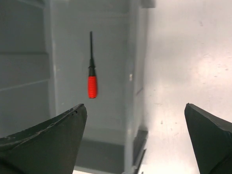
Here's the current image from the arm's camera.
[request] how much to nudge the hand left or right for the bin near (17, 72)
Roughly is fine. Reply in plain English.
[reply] For the fingers to line up with the bin near (17, 72), the hand should shift 258 mm to the left.
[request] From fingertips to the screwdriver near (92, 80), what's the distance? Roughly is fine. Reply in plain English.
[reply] The Euclidean distance from the gripper fingertips to the screwdriver near (92, 80) is 303 mm.
